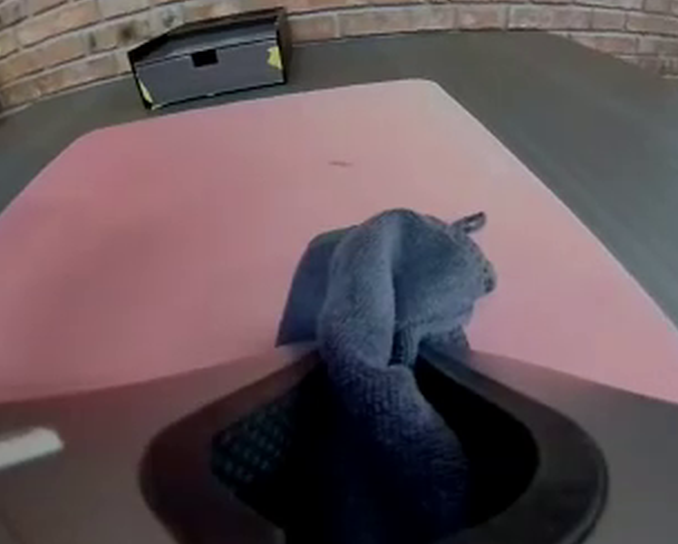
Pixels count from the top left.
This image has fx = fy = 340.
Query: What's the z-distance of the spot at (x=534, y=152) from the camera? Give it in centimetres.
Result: 21.2 centimetres
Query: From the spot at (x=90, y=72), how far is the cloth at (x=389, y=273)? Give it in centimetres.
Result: 82.6 centimetres
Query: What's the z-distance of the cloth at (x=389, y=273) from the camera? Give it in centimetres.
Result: 10.7 centimetres
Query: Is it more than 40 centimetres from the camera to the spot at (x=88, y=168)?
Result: No
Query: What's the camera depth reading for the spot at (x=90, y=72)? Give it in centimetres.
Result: 56.3 centimetres
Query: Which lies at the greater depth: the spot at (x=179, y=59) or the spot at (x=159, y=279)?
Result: The spot at (x=179, y=59)
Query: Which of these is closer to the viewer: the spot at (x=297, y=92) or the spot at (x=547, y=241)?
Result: The spot at (x=547, y=241)
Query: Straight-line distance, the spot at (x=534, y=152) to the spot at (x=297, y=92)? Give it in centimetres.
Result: 27.4 centimetres
